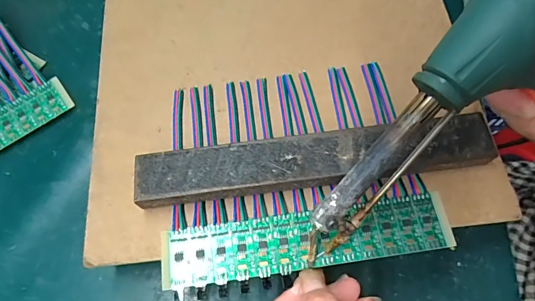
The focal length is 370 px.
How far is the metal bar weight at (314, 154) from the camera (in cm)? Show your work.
Opposite edges: (133, 183), (489, 135)
True size ≈ 21.5 cm
Size in the image = √((489 - 133)² + (183 - 135)²) = 359 px
Distance = focal length × true size / size in the image = 370 × 21.5 / 359 = 22.2 cm
